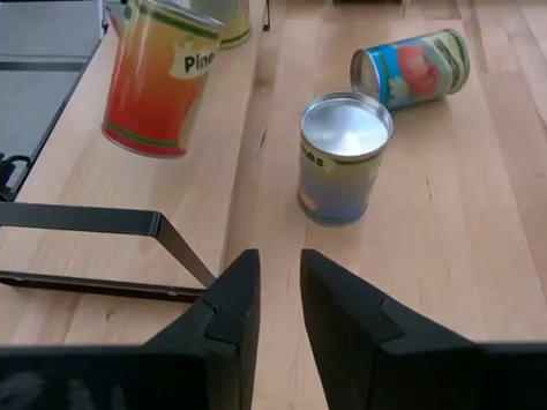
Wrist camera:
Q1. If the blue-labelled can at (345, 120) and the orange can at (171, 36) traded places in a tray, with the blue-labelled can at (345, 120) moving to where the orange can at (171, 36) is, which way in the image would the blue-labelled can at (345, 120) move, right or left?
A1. left

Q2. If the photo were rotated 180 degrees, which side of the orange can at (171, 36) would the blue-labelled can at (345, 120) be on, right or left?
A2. left

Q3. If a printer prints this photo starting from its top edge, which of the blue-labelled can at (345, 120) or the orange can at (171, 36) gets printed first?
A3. the orange can

